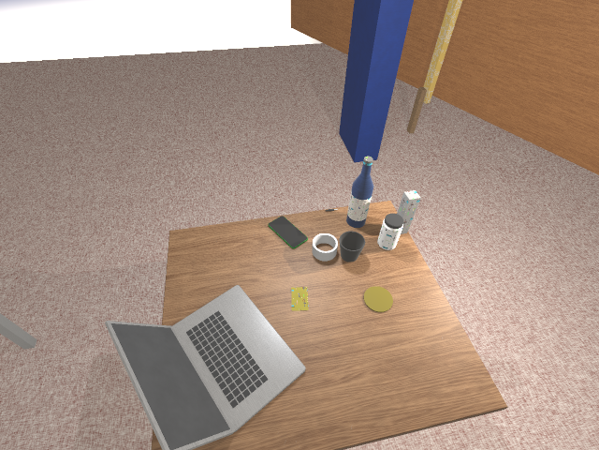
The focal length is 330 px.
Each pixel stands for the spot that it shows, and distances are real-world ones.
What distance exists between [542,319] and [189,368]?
2052 mm

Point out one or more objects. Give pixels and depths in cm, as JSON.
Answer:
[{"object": "bottle", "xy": [360, 196], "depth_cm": 116.0}, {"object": "laptop", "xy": [206, 369], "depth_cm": 90.2}, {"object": "jar", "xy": [390, 232], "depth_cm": 113.1}, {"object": "coaster", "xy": [378, 299], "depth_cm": 106.5}]

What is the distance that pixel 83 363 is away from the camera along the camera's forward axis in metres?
1.74

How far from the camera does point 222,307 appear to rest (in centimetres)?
103.1

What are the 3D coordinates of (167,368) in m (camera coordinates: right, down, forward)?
(-0.330, 0.358, 0.813)

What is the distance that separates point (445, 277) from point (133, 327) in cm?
189.8

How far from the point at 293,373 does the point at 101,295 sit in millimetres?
1641

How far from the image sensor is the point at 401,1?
206.8 cm

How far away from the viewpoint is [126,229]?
238.3cm

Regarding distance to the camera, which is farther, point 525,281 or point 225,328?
point 525,281

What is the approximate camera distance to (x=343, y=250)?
1.12m

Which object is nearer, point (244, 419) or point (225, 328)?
point (244, 419)

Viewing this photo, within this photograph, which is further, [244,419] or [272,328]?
[272,328]

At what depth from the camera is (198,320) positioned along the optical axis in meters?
1.00

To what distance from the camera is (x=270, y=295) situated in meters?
1.07

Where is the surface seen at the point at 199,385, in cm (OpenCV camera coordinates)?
(-26.0, 41.9, 85.1)

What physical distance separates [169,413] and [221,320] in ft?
1.05

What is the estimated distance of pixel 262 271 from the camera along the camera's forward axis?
1.14 metres
